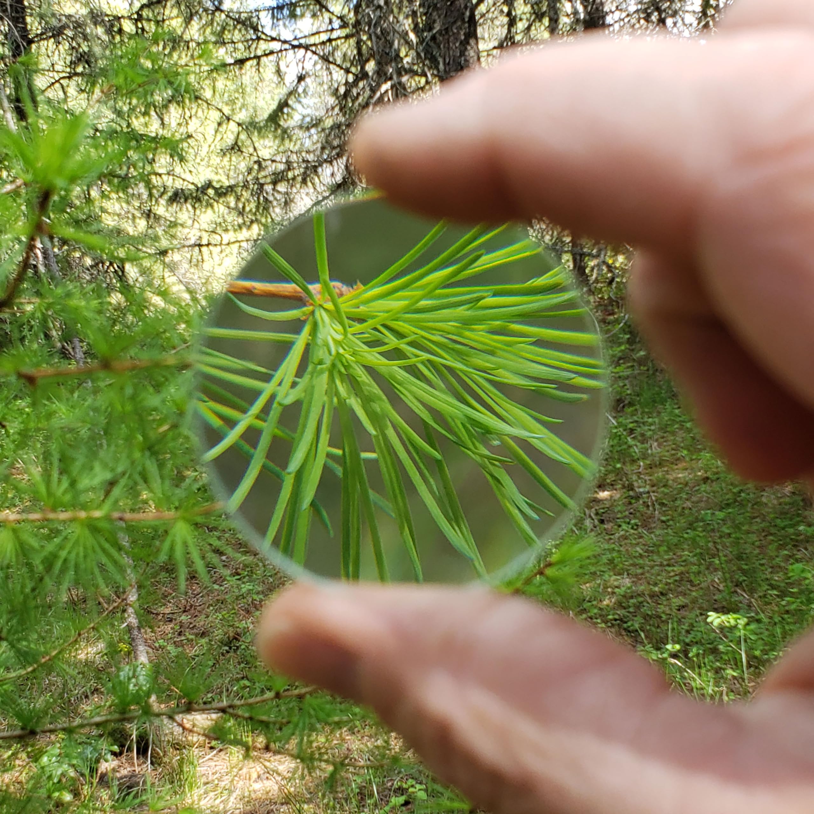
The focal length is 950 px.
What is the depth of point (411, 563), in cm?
33.1
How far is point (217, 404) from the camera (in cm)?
34.4
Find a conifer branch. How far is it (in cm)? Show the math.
Location: (102, 367)
Opposite edges: (18, 375), (190, 361)
Size in pixels = sqrt((190 - 18)^2 + (375 - 361)^2) = 173 px
Real size ≈ 6.5 cm
Distance = focal length * real size / size in pixels = 950 * 6.5 / 173 = 35.7 cm
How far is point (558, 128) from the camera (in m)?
0.264
